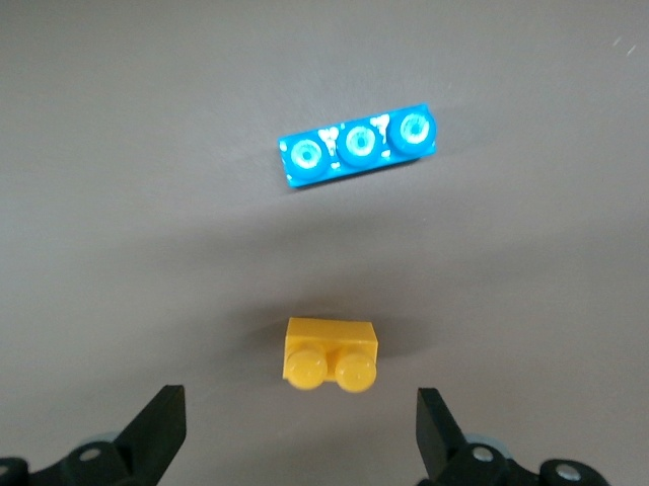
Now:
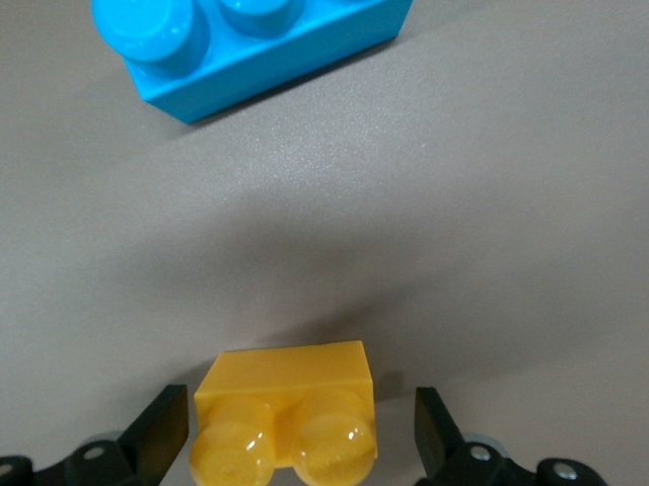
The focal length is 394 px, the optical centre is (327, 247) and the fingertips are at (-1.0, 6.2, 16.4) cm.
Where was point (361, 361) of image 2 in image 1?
[371, 332]
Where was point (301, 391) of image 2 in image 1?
[341, 342]
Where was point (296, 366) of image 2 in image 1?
[336, 329]
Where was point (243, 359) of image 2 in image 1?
[305, 322]
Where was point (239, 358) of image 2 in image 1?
[303, 321]
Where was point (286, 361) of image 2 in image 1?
[331, 326]
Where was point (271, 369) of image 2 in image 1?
[323, 329]
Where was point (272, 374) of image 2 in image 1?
[324, 331]
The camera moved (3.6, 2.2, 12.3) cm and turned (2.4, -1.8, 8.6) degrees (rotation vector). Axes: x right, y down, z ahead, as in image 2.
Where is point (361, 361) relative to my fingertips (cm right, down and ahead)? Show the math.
In image 1: (371, 332)
Lens distortion: small
With the camera's turn undone = (371, 332) rotated by (-2.4, 1.8, -8.6) degrees = (398, 341)
Parallax in x = 398 − 361 = 37 px
Pixels from centre = 398 − 327 = 71 px
Depth = (focal length × move right − pixels from centre × move ahead) ÷ parallax = (394 × 3.6 − 71 × 12.3) ÷ 37 = (1418.4 − 873.3) ÷ 37 = 545.1 ÷ 37 = 14.7 cm
Right of the camera = (x − centre x) × depth ÷ focal length = (361 − 327) × 14.7 ÷ 394 = 1.3 cm
Down from the camera = (y − centre y) × depth ÷ focal length = (361 − 247) × 14.7 ÷ 394 = 4.3 cm
From the fingertips = (right, down, depth) − fingertips = (1.3, 4.3, 14.7) − (-1.0, 6.2, 16.4) = (2.3, -1.9, -1.7) cm
Between the fingers? no
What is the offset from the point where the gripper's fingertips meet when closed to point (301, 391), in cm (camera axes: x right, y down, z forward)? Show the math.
In image 1: (341, 342)
Lens distortion: small
With the camera's turn undone = (341, 342) rotated by (-2.4, 1.8, -8.6) degrees = (369, 356)
Parallax in x = 369 − 301 = 68 px
Pixels from centre = 369 − 327 = 42 px
Depth = (focal length × move right − pixels from centre × move ahead) ÷ parallax = (394 × 3.6 − 42 × 12.3) ÷ 68 = (1418.4 − 516.6) ÷ 68 = 901.8 ÷ 68 = 13.3 cm
Right of the camera = (x − centre x) × depth ÷ focal length = (301 − 327) × 13.3 ÷ 394 = -0.9 cm
Down from the camera = (y − centre y) × depth ÷ focal length = (391 − 247) × 13.3 ÷ 394 = 4.9 cm
From the fingertips = (right, down, depth) − fingertips = (-0.9, 4.9, 13.3) − (-1.0, 6.2, 16.4) = (0.1, -1.3, -3.1) cm
Between the fingers? maybe
